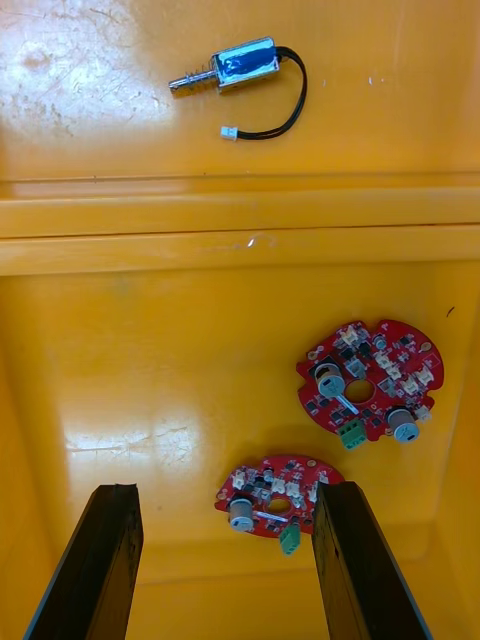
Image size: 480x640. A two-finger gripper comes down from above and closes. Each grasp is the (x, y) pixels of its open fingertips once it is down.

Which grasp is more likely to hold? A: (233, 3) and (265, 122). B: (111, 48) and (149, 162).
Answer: A

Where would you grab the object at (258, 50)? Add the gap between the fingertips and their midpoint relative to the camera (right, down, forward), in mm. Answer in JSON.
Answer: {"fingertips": [[230, 25], [243, 112]], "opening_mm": 39, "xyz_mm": [3, -120, 195]}

